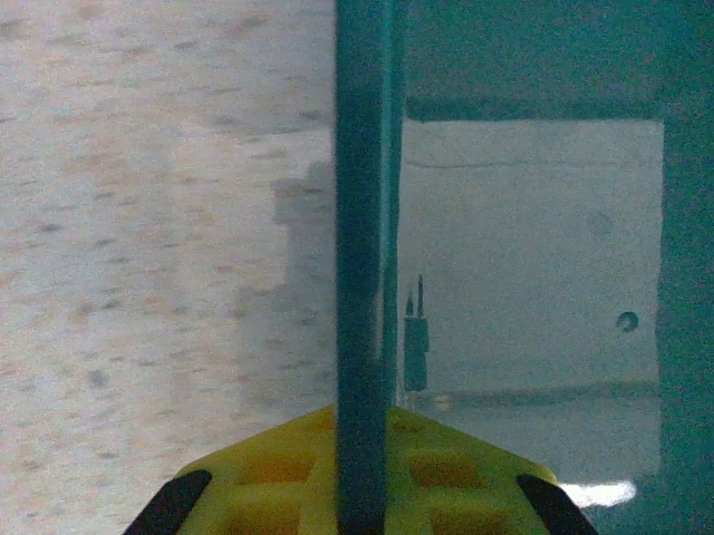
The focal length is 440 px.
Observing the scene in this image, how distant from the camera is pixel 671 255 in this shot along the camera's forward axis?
0.114 meters

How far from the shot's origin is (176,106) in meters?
0.107

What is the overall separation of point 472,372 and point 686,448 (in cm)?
7.0

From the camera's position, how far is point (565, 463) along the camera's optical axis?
123mm

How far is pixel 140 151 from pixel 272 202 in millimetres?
35

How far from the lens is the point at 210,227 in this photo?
0.112 meters

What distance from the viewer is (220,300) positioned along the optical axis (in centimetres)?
11.4

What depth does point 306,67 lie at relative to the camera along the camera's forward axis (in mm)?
107

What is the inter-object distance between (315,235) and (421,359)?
0.140ft

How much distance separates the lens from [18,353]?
0.373ft

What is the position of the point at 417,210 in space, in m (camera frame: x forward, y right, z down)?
(0.109, 0.015, -0.014)

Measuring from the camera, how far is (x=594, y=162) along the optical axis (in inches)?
4.32

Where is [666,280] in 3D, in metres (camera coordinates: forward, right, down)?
(0.115, 0.083, 0.004)

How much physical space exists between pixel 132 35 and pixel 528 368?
0.430ft

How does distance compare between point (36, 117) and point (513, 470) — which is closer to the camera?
point (513, 470)

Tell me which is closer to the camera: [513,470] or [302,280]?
[513,470]

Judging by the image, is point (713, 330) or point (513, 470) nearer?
point (513, 470)

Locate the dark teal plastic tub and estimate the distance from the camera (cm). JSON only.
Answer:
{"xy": [363, 223], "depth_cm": 5.1}
